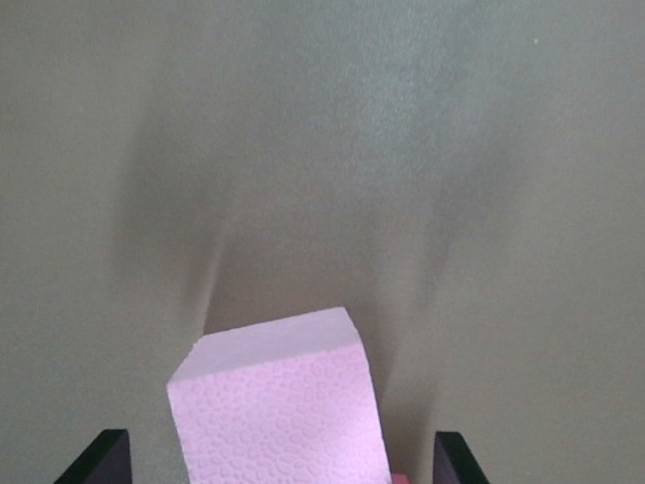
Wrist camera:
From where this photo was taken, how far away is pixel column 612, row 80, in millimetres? Maybe 212 millimetres.
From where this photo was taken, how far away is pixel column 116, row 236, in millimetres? Maybe 206 millimetres.
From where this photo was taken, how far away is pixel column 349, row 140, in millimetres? Maybe 209 millimetres.
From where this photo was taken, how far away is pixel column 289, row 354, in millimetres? Maybe 154 millimetres.
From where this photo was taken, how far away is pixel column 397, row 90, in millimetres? Maybe 209 millimetres.
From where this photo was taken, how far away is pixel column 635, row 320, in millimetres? Maybe 217 millimetres.
